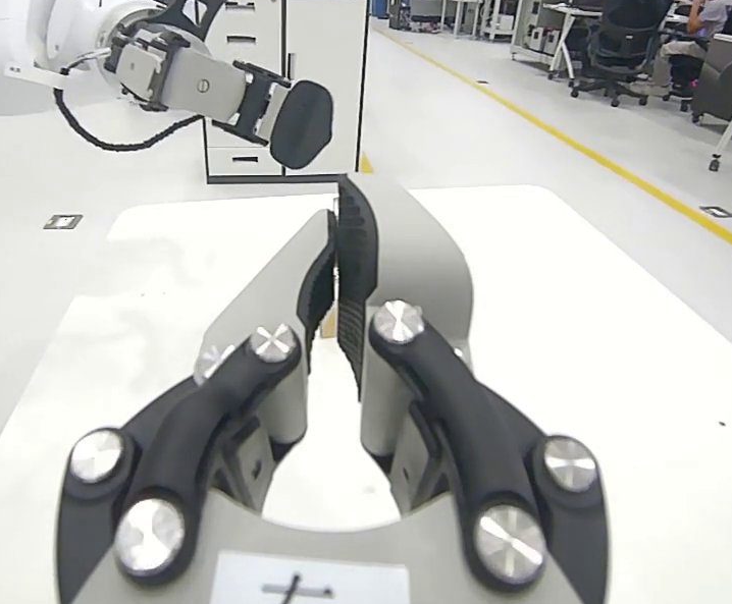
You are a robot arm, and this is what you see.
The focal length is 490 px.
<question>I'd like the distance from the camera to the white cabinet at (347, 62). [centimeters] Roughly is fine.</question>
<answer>I'd say 180 cm.</answer>
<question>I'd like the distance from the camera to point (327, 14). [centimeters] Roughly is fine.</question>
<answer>I'd say 167 cm.</answer>
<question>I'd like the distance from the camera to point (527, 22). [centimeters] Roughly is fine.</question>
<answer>I'd say 448 cm.</answer>
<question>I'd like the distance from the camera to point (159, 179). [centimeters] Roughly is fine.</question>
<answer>I'd say 216 cm.</answer>
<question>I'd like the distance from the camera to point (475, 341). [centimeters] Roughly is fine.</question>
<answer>I'd say 44 cm.</answer>
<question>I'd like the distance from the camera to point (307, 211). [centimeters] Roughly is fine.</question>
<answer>I'd say 62 cm.</answer>
